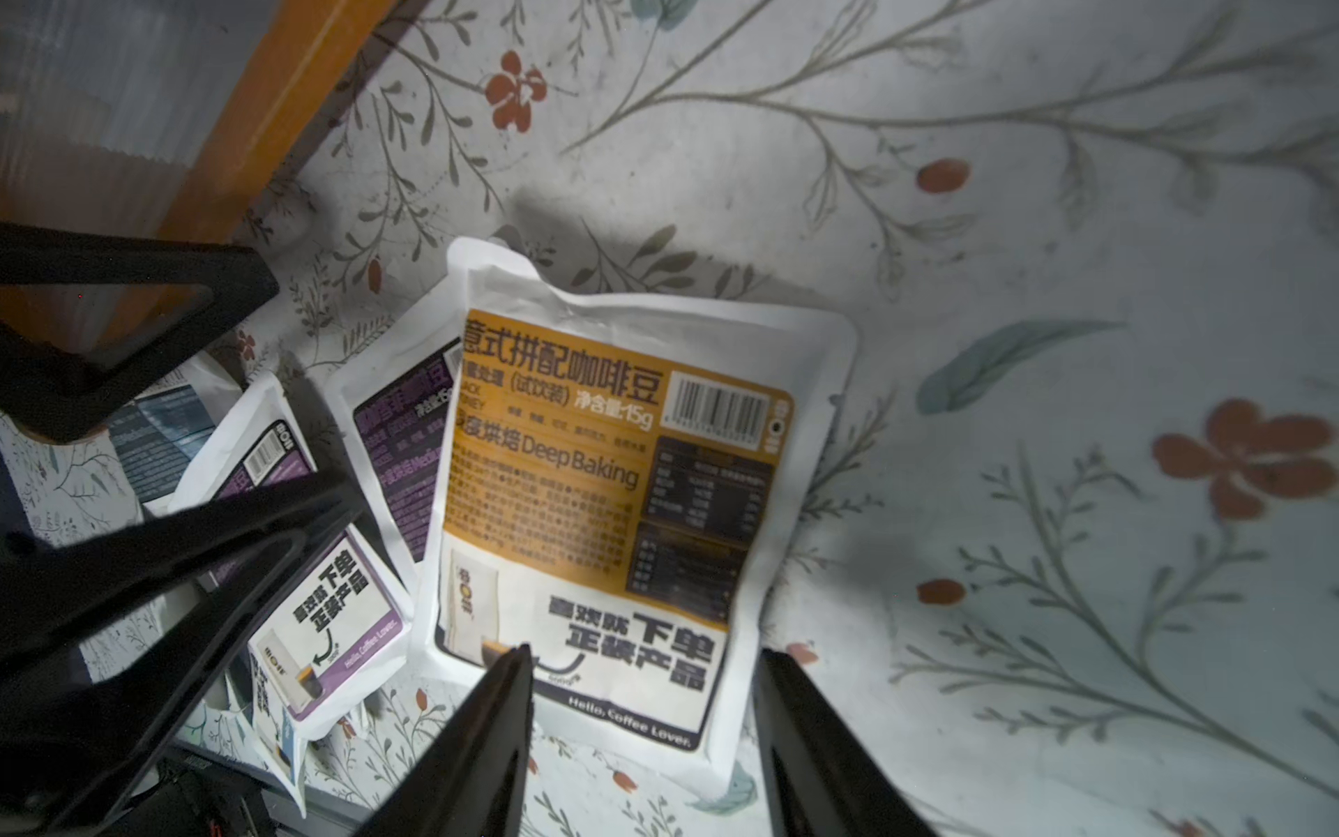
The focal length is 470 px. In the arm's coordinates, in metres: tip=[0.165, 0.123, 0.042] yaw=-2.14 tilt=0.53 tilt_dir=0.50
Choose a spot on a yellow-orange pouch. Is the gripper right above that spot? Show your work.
Yellow-orange pouch: pixel (615, 493)
Spot straight below the gripper: (688, 625)
Offset right in the picture ~ -0.017 m
Offset up in the picture ~ 0.030 m
Picture right, in the arm's axes = (cos(yaw), sin(yaw)) = (cos(-2.14), sin(-2.14)) = (-0.539, -0.842)
Picture up, in the arm's axes = (-sin(yaw), cos(yaw)) = (0.842, -0.539)
Move = offset right * picture right + offset up * picture up = -0.017 * (-0.539, -0.842) + 0.030 * (0.842, -0.539) = (0.034, -0.002) m
Target = tip + move = (0.165, 0.123) + (0.034, -0.002) = (0.199, 0.121) m
Distance to move = sqrt(0.034**2 + (-0.002)**2) = 0.034 m
Lined up (within 0.02 m)? 0.034 >= 0.02, so no
